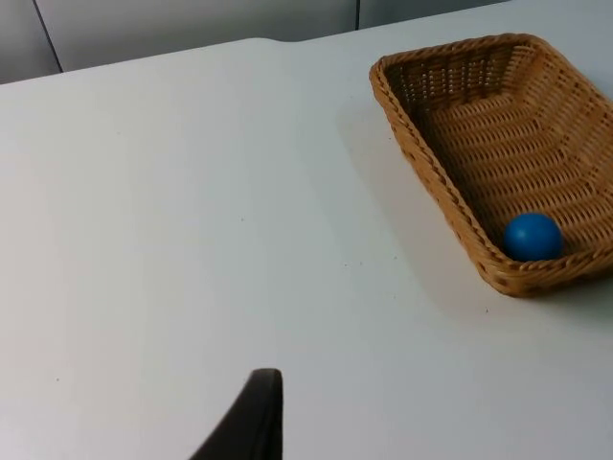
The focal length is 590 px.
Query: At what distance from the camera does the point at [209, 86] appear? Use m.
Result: 0.686 m
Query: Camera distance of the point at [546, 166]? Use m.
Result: 0.568 m
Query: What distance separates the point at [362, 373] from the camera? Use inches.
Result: 17.0 in
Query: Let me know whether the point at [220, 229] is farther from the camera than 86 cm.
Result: no
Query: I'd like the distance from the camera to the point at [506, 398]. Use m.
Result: 0.415 m
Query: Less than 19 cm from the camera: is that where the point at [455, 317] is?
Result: no
